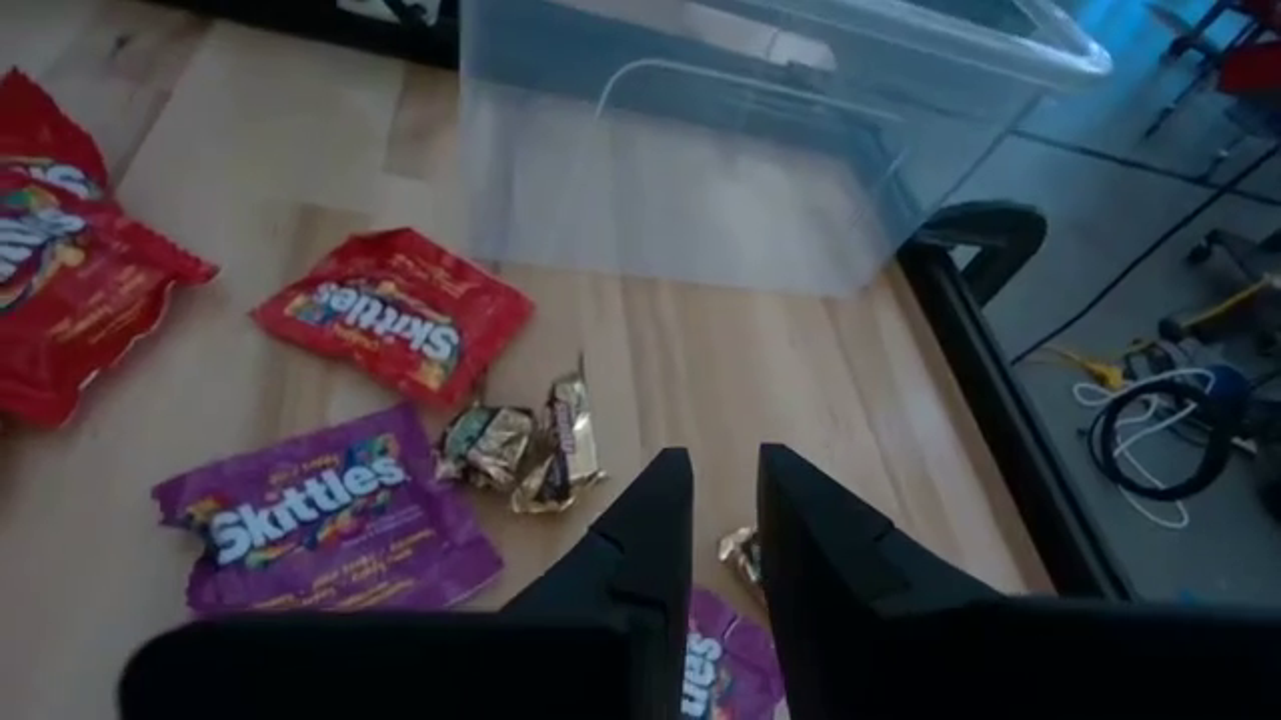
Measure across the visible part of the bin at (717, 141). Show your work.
True size: about 21.3 cm
Edge pixels: (463, 146), (993, 146)
Size in pixels = 993 - 463 = 530 px
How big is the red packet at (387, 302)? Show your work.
True size: about 7.9 cm
Edge pixels: (313, 268), (496, 353)
Size in pixels = sqrt((496 - 313)^2 + (353 - 268)^2) = 202 px
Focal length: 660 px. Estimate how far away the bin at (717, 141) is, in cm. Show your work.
Depth = focal length * true size / size in pixels = 660 * 21.3 / 530 = 26.5 cm
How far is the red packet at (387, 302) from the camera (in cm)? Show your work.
Depth = focal length * true size / size in pixels = 660 * 7.9 / 202 = 25.8 cm
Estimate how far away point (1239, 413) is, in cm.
190.8
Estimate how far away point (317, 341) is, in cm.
23.4
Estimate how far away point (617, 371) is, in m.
0.276
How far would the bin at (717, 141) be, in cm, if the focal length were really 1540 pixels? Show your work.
Depth = focal length * true size / size in pixels = 1540 * 21.3 / 530 = 61.9 cm
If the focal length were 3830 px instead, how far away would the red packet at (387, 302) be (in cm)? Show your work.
Depth = focal length * true size / size in pixels = 3830 * 7.9 / 202 = 149.8 cm
